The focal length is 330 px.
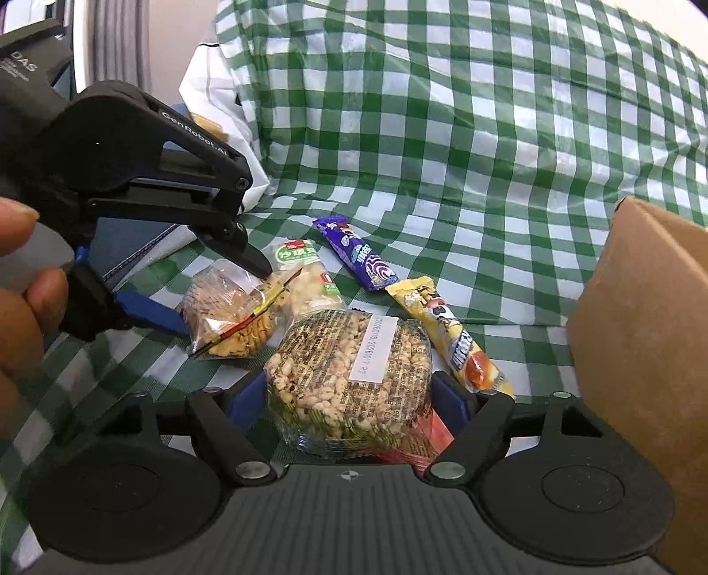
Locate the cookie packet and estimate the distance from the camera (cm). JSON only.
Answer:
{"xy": [230, 310], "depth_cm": 18.2}

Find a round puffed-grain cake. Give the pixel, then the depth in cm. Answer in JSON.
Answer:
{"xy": [350, 381], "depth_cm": 11.9}

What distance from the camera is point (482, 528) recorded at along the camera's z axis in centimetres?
4.0

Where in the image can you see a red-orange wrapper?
(432, 436)

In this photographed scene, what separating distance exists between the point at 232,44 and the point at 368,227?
343 millimetres

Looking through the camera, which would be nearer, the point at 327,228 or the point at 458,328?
the point at 458,328

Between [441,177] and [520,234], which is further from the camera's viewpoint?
[441,177]

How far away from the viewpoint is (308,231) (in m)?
0.362

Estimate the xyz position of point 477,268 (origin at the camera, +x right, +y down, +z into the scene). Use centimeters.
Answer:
(13.1, -2.8, 32.2)

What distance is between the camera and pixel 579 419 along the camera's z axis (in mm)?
71

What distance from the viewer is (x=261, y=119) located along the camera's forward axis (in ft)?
1.336

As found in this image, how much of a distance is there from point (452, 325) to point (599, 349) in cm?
11.4

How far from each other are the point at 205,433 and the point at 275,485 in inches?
1.02

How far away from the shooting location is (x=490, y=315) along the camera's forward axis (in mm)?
267

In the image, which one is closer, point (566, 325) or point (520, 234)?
point (566, 325)

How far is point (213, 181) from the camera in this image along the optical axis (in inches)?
4.75

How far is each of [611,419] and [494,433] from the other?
0.154 m

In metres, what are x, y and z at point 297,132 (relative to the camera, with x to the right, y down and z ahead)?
(-0.076, -0.236, 0.436)

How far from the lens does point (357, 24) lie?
351 millimetres

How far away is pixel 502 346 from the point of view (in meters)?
0.244
